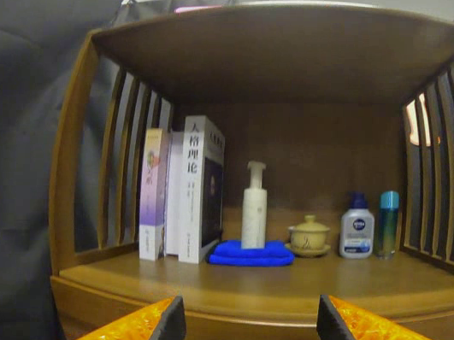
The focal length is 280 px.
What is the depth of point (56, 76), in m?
0.778
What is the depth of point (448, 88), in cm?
36.3
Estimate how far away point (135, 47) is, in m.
0.349
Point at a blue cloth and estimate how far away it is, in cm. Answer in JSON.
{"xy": [227, 254], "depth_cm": 42.7}
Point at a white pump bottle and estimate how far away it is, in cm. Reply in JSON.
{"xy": [254, 205], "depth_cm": 49.6}
